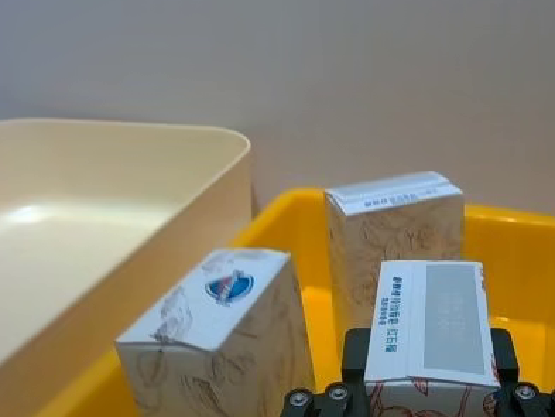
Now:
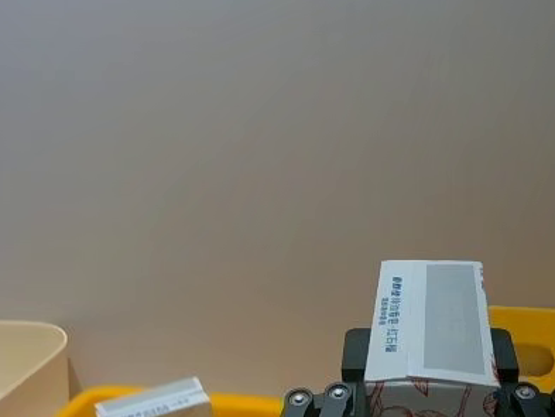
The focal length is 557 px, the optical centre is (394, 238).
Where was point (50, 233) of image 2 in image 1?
[229, 20]
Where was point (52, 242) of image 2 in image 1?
[232, 30]
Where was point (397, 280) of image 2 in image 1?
moved
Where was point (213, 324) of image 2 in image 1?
[414, 132]
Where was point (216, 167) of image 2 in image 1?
out of view
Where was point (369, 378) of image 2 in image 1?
moved
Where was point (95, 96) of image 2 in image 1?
out of view
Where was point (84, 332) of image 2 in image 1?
[265, 141]
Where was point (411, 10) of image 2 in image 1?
out of view
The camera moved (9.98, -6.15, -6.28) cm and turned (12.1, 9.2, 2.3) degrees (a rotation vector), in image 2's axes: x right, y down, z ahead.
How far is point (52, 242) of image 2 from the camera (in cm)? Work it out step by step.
Match in image 1: (232, 30)
Lens distortion: small
Without the rotation = (232, 30) rotated by (-12.1, -9.2, -2.3) degrees = (135, 156)
Disparity in y = 156 - 242 = -86 px
Pixels from centre = 156 - 238 = -82 px
Depth = (focal length × move down - pixels from centre × move ahead) / disparity = (557 × (-6.15) - (-82) × (-6.28)) / (-86) = (-3425.55 - 514.96) / (-86) = -3940.51 / (-86) = 45.8 cm
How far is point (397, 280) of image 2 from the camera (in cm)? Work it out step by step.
Match in image 1: it moved, so can't triangulate
Estimated depth ≈ 17.6 cm
